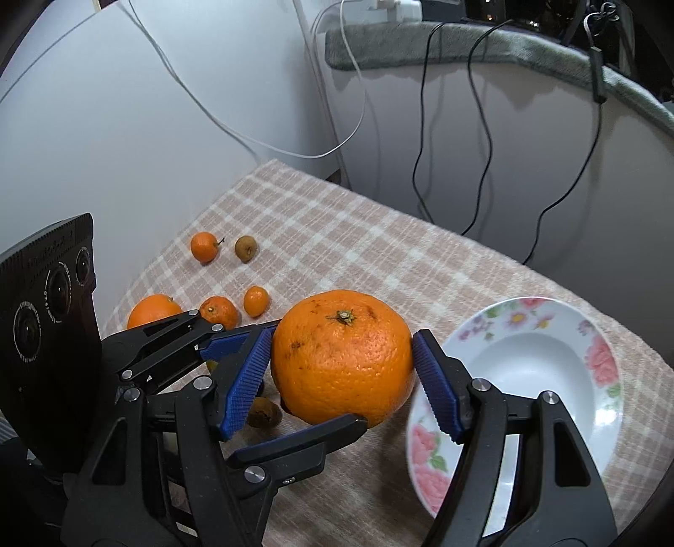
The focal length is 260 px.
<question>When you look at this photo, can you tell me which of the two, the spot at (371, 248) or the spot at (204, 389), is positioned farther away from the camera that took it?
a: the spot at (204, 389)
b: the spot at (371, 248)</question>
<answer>b: the spot at (371, 248)</answer>
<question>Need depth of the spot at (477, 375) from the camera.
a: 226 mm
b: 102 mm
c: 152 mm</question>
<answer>c: 152 mm</answer>
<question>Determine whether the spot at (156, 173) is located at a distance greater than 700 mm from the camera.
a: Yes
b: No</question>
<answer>b: No</answer>
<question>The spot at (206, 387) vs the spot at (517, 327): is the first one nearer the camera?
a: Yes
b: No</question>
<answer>a: Yes</answer>
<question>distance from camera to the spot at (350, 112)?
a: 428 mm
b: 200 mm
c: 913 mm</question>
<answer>a: 428 mm</answer>
